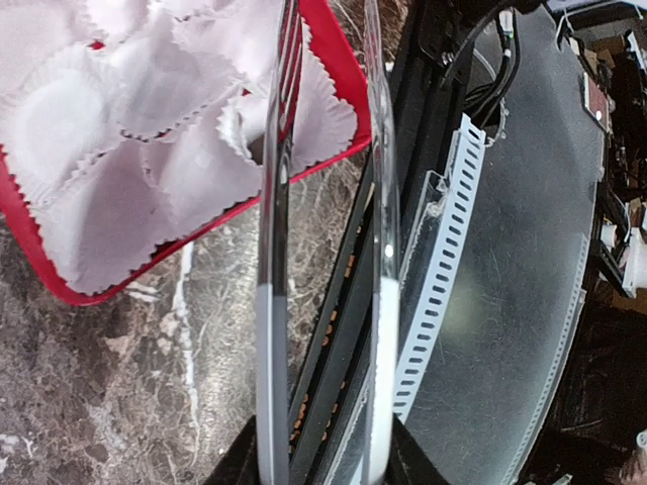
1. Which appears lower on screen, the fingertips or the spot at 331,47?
The fingertips are lower in the picture.
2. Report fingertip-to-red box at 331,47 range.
Something like 18.3 centimetres.
